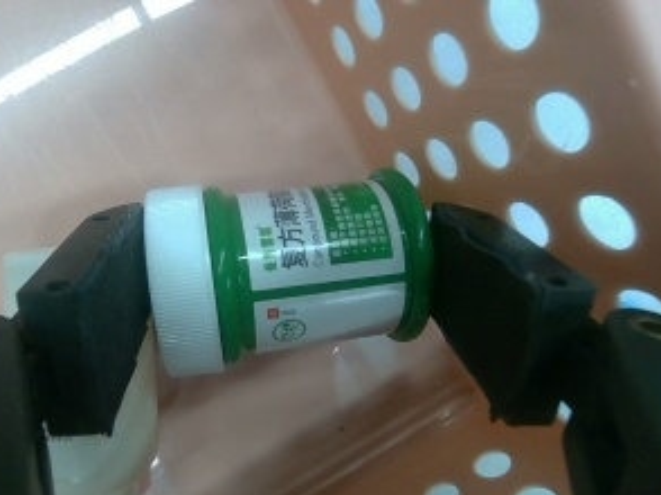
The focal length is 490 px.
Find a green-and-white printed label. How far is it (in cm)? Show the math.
Pixel: (320, 230)
Edges: (247, 242), (399, 225)
Apparent span = √((399 − 247)² + (242 − 225)²) = 153 px
Physical span ≈ 2.7 cm
Distance = focal length × physical span ÷ apparent span = 490 × 2.7 ÷ 153 = 8.6 cm
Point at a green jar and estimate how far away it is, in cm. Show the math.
Pixel: (288, 268)
Edges: (151, 284), (431, 253)
Apparent span = √((431 − 151)² + (284 − 253)²) = 282 px
Physical span ≈ 4.9 cm
Distance = focal length × physical span ÷ apparent span = 490 × 4.9 ÷ 282 = 8.5 cm
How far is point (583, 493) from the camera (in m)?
0.062
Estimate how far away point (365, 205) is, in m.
0.089
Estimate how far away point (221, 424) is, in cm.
13.3
